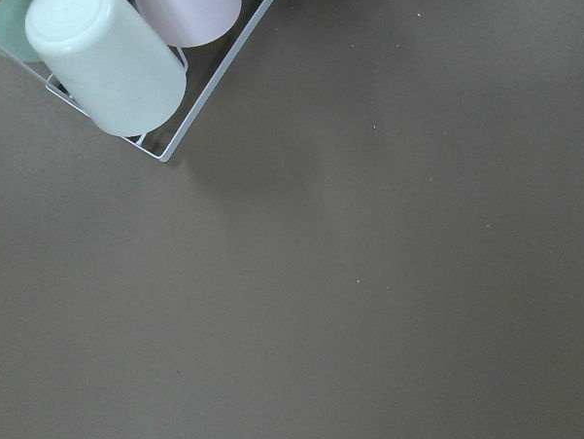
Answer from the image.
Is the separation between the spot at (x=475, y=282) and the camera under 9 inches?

Nope

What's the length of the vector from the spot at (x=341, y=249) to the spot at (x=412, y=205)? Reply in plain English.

approx 2.8 inches

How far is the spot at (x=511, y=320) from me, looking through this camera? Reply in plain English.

14.5 inches, roughly.

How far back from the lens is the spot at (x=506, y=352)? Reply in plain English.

About 14.4 inches from the camera.

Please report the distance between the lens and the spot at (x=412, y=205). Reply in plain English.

15.1 inches or so.

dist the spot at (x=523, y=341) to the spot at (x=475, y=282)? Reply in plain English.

That's roughly 2.3 inches.

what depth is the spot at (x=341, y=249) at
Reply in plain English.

15.1 inches.

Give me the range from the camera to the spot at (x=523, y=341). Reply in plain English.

Around 14.4 inches.

